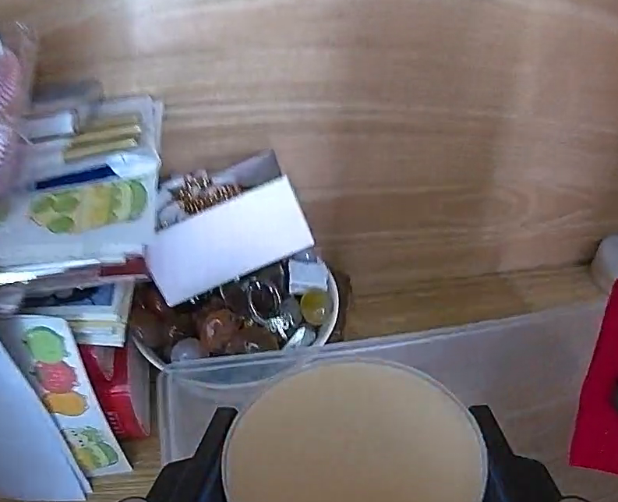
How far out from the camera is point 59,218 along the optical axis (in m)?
0.150

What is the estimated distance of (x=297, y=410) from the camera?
0.299ft

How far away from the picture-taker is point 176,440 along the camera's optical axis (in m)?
0.160

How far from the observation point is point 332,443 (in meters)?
0.085

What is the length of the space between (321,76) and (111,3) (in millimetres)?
113

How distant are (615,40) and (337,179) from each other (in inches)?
8.10

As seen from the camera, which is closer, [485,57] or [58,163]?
[58,163]

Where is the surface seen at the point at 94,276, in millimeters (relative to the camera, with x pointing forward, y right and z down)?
(154, -74, 7)

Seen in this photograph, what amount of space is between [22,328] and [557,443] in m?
0.275

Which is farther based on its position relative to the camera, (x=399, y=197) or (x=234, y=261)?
(x=399, y=197)

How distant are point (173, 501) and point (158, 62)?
20.2cm

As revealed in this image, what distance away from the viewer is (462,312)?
0.322m

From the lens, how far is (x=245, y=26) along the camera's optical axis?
0.700ft

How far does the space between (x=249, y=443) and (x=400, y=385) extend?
1.31 inches

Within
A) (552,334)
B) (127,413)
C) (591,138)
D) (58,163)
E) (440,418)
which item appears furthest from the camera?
(591,138)

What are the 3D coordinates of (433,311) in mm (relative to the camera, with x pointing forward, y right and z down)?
(322, 86, 41)

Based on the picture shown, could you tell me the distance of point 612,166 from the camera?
12.14 inches

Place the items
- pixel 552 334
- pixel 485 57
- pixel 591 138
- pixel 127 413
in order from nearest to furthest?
1. pixel 127 413
2. pixel 552 334
3. pixel 485 57
4. pixel 591 138

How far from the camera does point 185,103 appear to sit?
0.759 feet

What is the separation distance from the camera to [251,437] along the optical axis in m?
0.086

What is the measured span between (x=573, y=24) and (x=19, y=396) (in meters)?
0.339

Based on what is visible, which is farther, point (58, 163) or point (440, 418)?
point (58, 163)

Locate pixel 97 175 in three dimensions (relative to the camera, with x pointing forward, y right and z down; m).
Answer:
(0.169, -0.080, -0.030)
